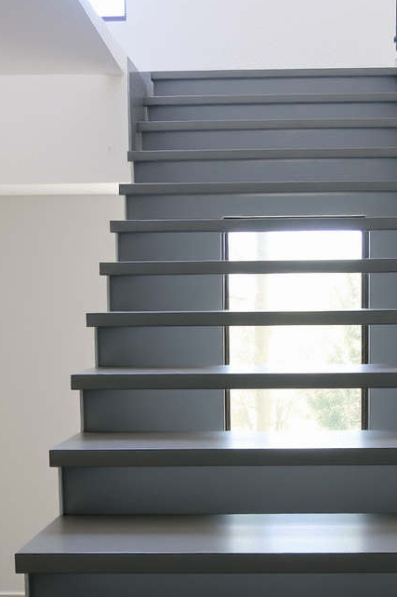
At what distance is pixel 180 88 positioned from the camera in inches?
196

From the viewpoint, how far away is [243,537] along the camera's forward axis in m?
2.21

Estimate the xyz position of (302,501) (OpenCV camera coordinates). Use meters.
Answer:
(0.26, 0.52, 2.44)

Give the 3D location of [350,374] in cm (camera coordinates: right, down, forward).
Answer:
(43, 21, 272)

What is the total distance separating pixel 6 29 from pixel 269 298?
2.61m

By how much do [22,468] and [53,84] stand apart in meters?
2.39

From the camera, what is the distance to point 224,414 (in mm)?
3262

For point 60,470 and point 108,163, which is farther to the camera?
point 108,163

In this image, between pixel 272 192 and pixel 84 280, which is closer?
pixel 272 192

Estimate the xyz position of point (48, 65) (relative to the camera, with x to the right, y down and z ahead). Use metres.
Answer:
(-0.68, -1.07, 4.72)

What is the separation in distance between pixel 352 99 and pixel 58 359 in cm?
255

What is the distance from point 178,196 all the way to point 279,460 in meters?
1.69

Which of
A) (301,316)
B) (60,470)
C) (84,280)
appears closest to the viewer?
(60,470)

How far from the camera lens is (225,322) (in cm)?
301

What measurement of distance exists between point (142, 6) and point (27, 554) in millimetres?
5356

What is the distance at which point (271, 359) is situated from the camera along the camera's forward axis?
6154 mm

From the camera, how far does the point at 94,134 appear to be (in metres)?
4.82

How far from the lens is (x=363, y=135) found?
4270 mm

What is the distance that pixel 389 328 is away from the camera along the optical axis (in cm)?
323

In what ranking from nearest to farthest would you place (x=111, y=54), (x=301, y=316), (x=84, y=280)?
(x=301, y=316), (x=111, y=54), (x=84, y=280)

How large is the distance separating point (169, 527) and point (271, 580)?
1.07 ft

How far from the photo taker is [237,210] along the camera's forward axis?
12.3 feet

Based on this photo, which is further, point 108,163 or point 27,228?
point 27,228
